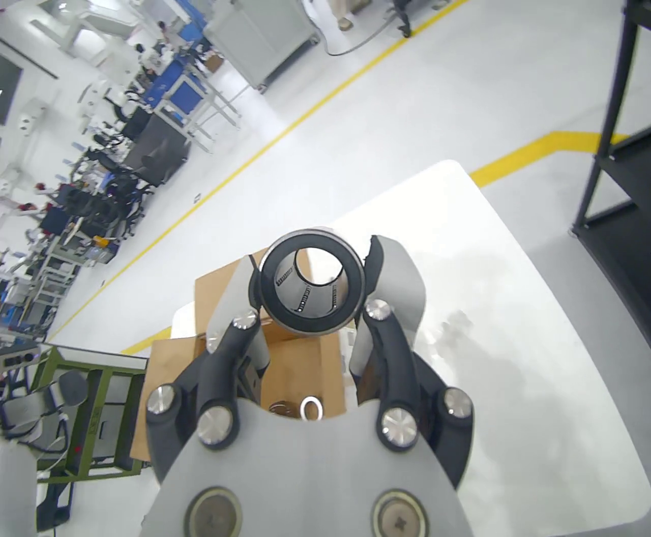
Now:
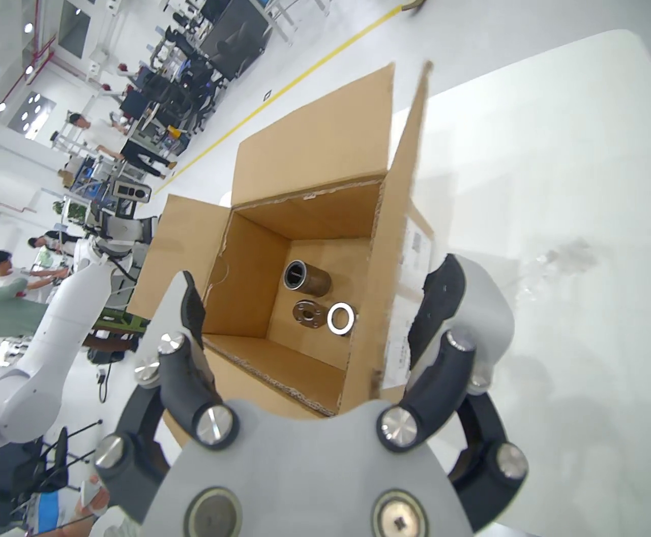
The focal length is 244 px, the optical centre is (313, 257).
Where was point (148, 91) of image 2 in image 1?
[70, 207]
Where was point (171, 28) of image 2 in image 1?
[91, 148]
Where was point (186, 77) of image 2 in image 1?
[111, 188]
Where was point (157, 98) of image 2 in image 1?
[80, 212]
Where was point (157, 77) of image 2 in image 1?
[80, 192]
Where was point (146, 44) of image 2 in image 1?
[62, 158]
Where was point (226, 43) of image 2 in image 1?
[149, 157]
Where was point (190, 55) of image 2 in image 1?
[113, 169]
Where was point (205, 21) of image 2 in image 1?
[126, 139]
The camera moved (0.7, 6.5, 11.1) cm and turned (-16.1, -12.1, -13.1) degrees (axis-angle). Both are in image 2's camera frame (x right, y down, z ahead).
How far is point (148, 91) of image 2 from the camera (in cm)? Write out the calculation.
Match in image 1: (70, 207)
Lens distortion: too large to triangulate
Depth by eye ~ 355.2 cm
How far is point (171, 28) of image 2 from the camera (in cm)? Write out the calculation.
Match in image 1: (91, 148)
Lens distortion: too large to triangulate
Depth by eye ~ 326.2 cm
